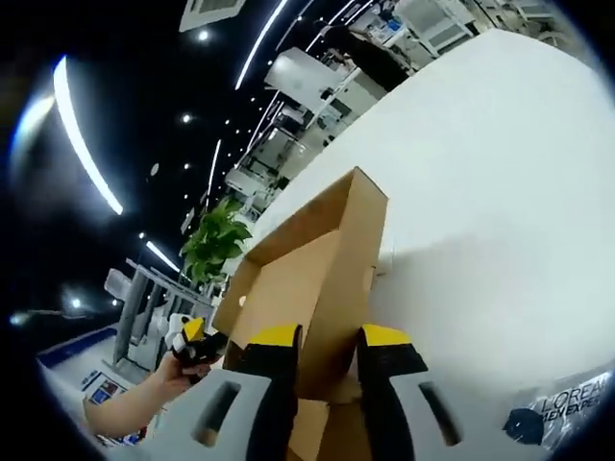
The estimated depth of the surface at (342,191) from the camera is 16.1 cm.
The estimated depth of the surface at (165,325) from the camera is 27.0 cm.
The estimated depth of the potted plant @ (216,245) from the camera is 67.2 cm.
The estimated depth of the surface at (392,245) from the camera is 24.1 cm.
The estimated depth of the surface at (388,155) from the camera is 35.6 cm.
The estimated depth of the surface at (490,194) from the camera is 14.7 cm.
